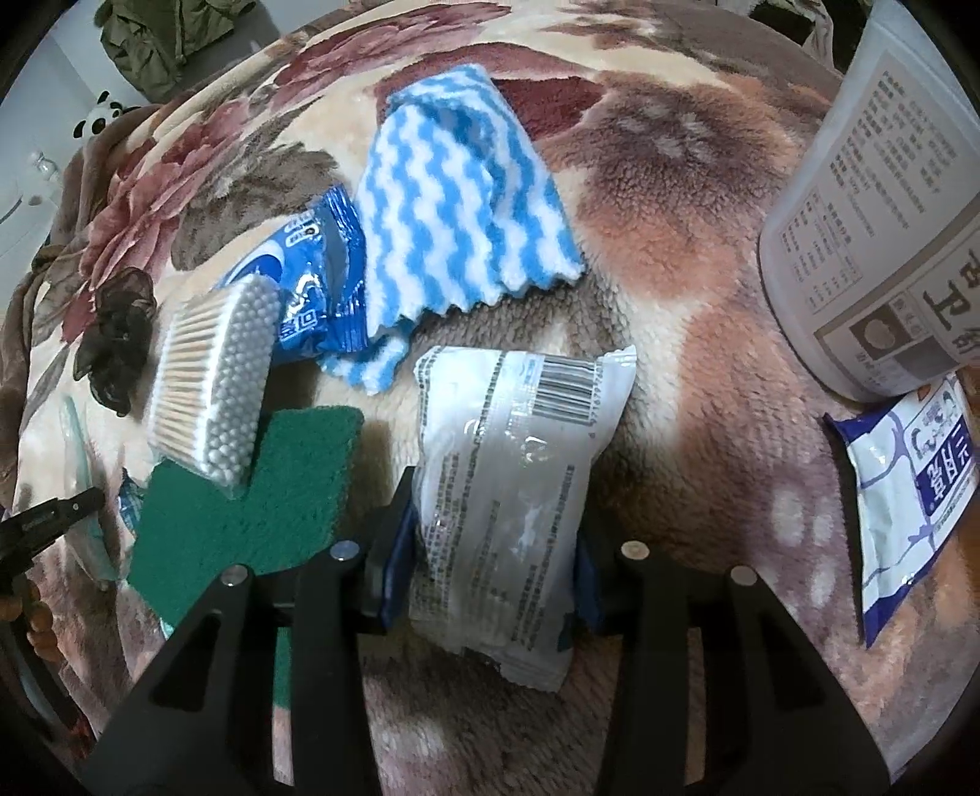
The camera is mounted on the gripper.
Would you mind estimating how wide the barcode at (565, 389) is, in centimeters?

1.4 centimeters.

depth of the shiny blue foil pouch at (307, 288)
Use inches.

5.1 inches.

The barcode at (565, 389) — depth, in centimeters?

9.5 centimeters.

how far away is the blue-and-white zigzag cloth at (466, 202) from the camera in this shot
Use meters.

0.124 meters.

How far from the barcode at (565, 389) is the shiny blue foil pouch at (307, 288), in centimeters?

10.1 centimeters.

